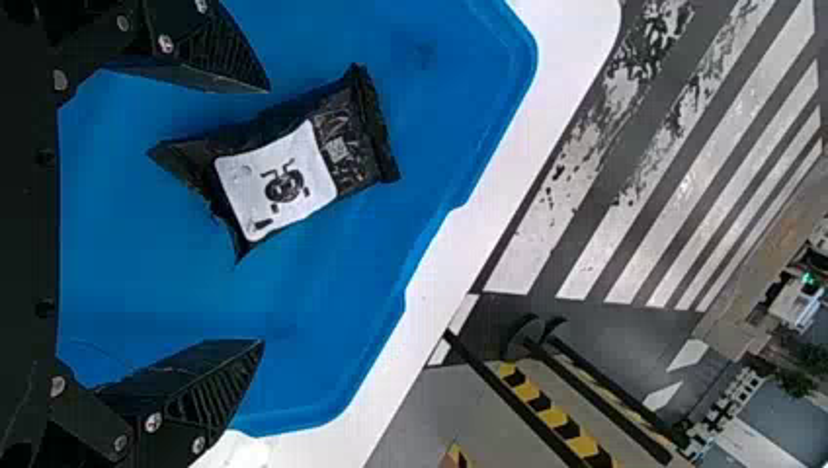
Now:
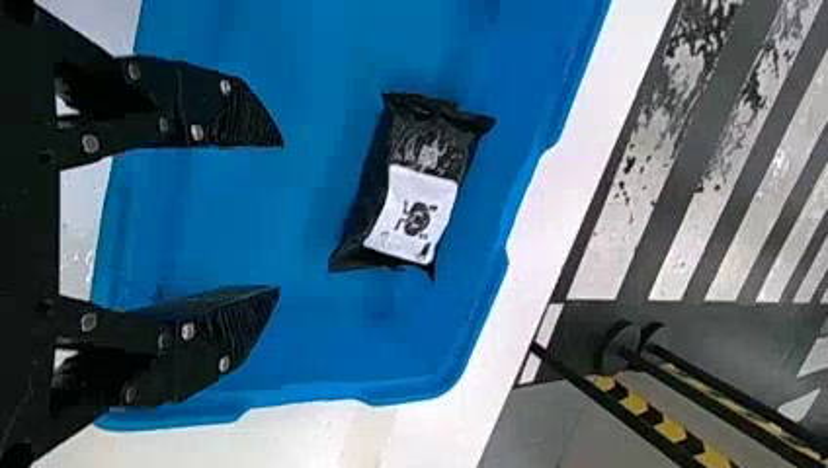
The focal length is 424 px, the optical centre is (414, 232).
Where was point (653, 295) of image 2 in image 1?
[560, 293]
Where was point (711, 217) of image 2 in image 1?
[621, 229]
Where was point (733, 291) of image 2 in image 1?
[629, 295]
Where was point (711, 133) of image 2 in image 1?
[634, 153]
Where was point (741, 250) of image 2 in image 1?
[641, 260]
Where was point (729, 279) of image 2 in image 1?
[627, 285]
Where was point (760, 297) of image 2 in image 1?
[650, 301]
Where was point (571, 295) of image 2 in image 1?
[487, 287]
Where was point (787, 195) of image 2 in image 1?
[687, 216]
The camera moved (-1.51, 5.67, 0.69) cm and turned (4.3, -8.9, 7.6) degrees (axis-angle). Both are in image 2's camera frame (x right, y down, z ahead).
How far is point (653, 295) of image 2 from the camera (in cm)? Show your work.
In image 1: (560, 293)
Lens distortion: small
Corrected for the turn = (560, 293) rotated by (-4.3, 8.9, -7.6) degrees = (651, 305)
Disparity in y = 305 − 295 = 10 px
Pixels from centre = 305 − 232 = 73 px
Depth = (focal length × move down − pixels from centre × move ahead) / disparity = (424 × 5.67 − 73 × 0.69) / 10 = (2404.08 − 50.37) / 10 = 2353.71 / 10 = 235.4 cm
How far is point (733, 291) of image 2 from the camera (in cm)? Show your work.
In image 1: (629, 295)
Lens distortion: small
Corrected for the turn = (629, 295) rotated by (-4.3, 8.9, -7.6) degrees = (733, 299)
Disparity in y = 299 − 291 = 8 px, too small to triangulate
Depth ≈ 293.1 cm
